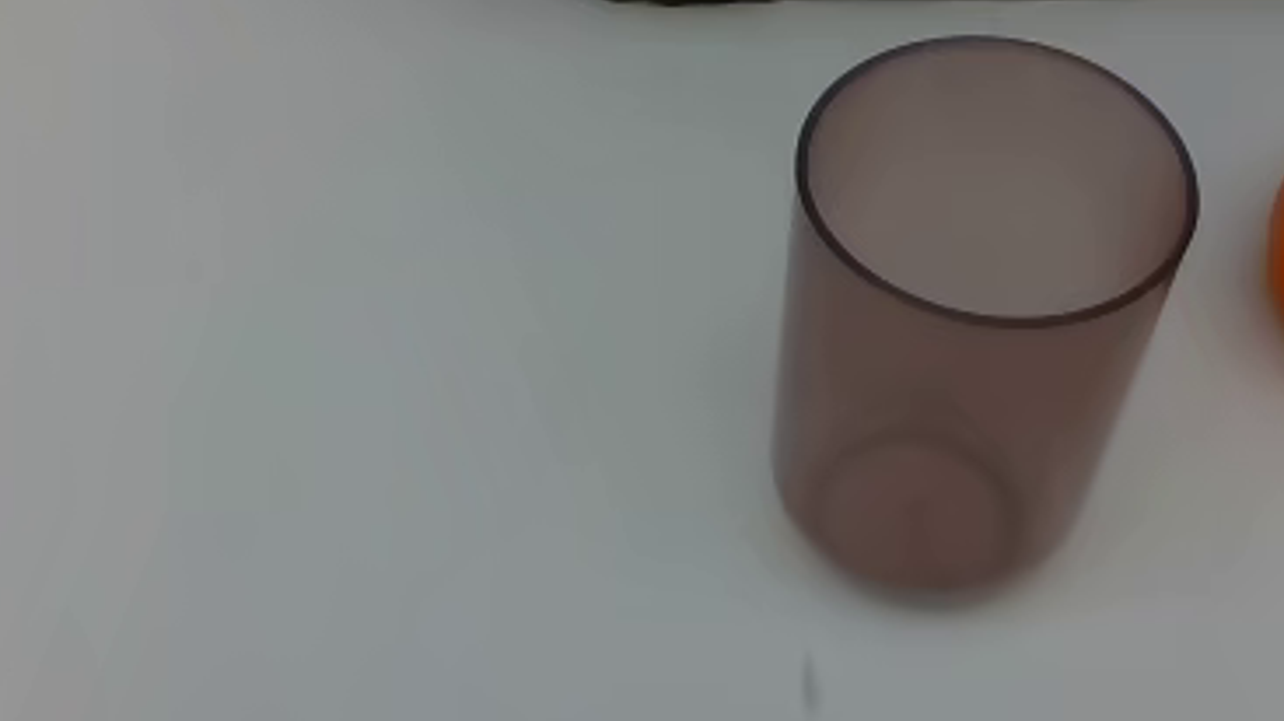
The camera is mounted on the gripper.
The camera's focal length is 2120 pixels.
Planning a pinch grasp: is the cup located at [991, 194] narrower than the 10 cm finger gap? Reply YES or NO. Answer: YES
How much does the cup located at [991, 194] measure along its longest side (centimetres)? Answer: Approx. 10.9 cm
